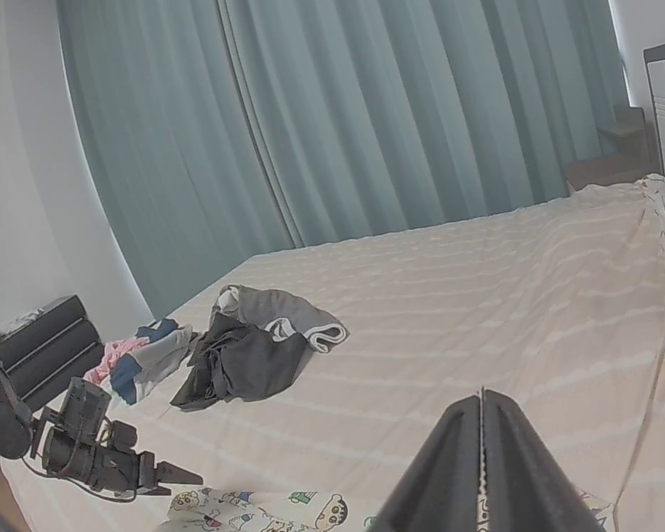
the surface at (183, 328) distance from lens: 1.23 m.
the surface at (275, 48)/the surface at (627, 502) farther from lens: The surface at (275, 48).
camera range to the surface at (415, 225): 1.72 m.
